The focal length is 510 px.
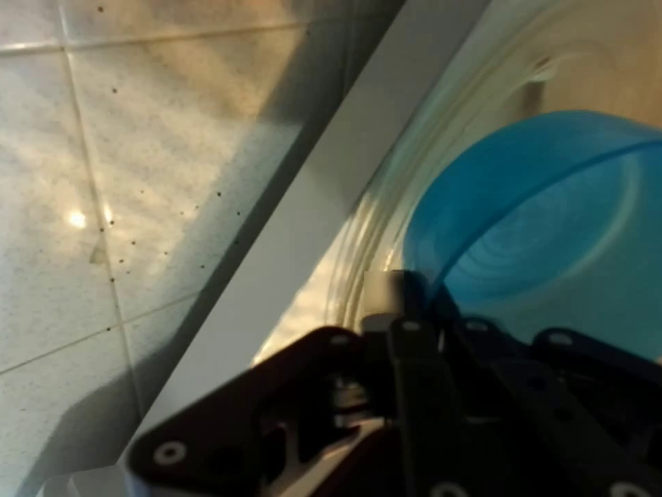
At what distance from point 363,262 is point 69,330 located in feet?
0.37

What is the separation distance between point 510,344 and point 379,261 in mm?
77

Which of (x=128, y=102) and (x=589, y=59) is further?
(x=589, y=59)

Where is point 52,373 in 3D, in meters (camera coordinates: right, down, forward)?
(-0.106, 0.048, 0.191)

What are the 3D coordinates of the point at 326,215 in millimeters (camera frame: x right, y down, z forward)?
(-2, -12, 181)

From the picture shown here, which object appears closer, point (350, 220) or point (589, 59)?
point (350, 220)

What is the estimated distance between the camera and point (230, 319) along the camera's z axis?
0.20 metres

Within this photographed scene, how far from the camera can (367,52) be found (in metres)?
0.21

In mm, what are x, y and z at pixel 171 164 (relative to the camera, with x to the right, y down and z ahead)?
(-56, -30, 177)

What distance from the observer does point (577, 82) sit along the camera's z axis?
220 millimetres

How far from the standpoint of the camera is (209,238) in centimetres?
20.7

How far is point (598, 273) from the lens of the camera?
20.5cm

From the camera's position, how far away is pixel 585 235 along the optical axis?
0.663ft

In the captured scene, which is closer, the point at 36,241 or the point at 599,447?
the point at 599,447

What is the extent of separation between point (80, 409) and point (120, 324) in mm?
44

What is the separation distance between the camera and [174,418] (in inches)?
3.66

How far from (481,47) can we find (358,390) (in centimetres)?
12.0

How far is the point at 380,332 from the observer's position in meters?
0.13

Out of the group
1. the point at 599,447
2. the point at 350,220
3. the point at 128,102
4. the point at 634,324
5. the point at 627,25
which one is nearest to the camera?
the point at 599,447

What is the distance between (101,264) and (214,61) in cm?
8.1

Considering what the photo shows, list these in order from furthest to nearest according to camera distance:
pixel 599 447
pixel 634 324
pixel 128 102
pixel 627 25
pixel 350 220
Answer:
pixel 627 25, pixel 634 324, pixel 350 220, pixel 128 102, pixel 599 447

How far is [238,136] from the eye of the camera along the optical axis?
18.9 cm

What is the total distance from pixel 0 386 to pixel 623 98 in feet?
1.01
